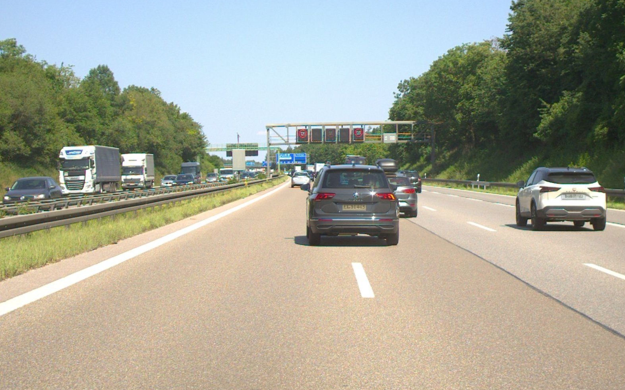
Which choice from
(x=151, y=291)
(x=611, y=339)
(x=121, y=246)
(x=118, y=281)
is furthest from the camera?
(x=121, y=246)

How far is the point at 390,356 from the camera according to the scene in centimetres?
1103

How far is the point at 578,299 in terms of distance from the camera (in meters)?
16.0

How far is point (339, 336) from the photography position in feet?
40.6

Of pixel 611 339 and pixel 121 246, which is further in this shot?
pixel 121 246

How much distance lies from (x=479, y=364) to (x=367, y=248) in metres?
15.0

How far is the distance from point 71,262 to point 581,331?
419 inches

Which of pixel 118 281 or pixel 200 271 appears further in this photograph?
pixel 200 271

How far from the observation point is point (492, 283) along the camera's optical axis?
18328 mm

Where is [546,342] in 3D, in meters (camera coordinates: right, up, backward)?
(2.07, -1.30, -12.02)

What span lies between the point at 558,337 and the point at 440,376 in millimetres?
2538

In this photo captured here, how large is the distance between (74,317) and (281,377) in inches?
172

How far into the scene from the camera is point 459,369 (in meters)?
10.4

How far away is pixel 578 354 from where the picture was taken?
1129 cm

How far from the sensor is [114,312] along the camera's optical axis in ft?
46.7

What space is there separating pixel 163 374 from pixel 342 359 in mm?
1555

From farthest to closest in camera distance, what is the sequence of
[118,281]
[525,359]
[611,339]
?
[118,281] > [611,339] > [525,359]

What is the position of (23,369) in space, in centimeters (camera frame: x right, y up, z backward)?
(-217, -130, -1024)

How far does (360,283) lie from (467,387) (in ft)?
27.8

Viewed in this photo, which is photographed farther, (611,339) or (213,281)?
(213,281)

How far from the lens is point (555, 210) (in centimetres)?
3326

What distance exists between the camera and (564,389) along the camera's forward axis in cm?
944

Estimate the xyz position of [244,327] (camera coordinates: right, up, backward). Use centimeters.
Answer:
(-65, -126, -1303)
